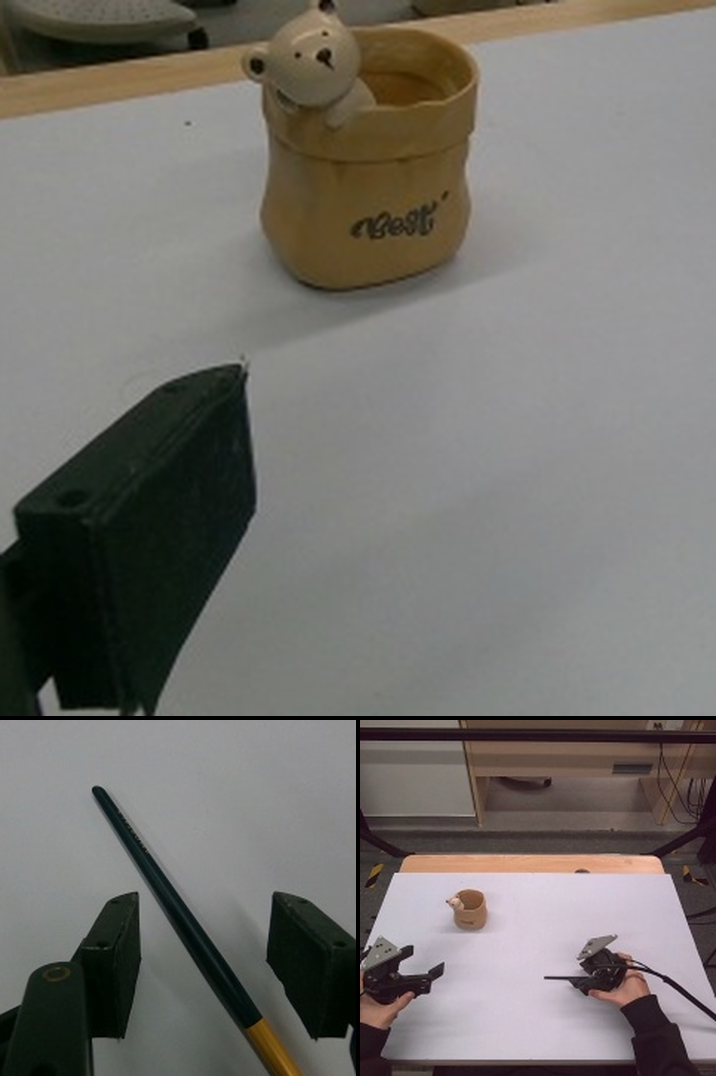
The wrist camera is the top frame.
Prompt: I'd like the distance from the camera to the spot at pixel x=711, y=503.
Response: It's about 19.5 centimeters away.

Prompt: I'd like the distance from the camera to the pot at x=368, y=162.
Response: It's about 22.1 centimeters away.

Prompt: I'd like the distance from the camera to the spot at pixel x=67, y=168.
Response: It's about 32.9 centimeters away.

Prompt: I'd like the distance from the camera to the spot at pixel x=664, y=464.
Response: It's about 20.6 centimeters away.

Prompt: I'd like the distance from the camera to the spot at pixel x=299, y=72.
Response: It's about 19.4 centimeters away.

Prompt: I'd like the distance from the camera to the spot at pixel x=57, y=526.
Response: It's about 6.4 centimeters away.

